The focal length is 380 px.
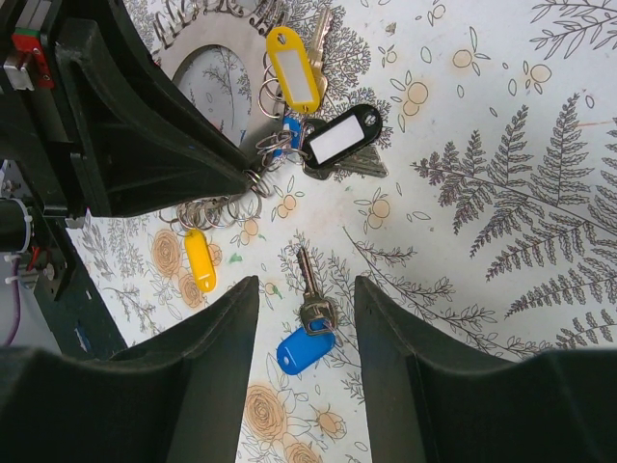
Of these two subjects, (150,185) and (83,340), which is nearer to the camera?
(150,185)

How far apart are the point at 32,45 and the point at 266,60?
139 mm

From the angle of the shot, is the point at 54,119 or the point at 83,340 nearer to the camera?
the point at 54,119

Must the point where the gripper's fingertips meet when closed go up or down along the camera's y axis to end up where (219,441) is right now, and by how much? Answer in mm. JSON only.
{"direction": "down", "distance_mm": 29}

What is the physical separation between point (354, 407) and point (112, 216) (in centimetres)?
17.2

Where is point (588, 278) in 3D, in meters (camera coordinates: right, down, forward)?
(0.113, 0.017, 0.152)

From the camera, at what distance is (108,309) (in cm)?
37.7

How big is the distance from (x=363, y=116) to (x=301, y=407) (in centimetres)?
18.1

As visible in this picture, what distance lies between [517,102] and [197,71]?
0.215 m

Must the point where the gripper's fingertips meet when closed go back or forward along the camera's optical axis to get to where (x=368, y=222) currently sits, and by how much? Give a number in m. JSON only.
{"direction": "forward", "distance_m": 0.057}

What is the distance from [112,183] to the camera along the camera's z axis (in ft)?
0.615

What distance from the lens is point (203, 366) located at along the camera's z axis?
74 mm

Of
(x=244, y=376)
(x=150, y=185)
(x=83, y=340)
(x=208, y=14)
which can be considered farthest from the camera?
(x=83, y=340)

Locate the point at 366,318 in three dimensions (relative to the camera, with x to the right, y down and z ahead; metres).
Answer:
(0.018, 0.026, 0.117)

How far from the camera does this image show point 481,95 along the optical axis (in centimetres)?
16.9

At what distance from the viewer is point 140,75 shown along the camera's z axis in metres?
0.177

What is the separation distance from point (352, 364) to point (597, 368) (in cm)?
19.5

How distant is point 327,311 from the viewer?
0.220 meters

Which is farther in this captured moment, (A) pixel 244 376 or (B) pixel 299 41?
(B) pixel 299 41

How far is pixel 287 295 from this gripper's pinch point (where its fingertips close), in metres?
0.094

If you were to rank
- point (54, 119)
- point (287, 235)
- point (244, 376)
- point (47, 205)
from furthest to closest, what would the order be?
point (287, 235) → point (47, 205) → point (54, 119) → point (244, 376)

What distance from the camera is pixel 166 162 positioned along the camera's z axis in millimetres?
198

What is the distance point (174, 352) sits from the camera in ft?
0.247

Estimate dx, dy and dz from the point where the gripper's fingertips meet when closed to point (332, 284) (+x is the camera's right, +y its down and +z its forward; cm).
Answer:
(1.5, 0.9, 7.3)

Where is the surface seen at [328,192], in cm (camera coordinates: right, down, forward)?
(1.1, -2.5, 21.9)

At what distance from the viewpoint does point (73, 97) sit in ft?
0.464

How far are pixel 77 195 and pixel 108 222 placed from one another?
0.192 m
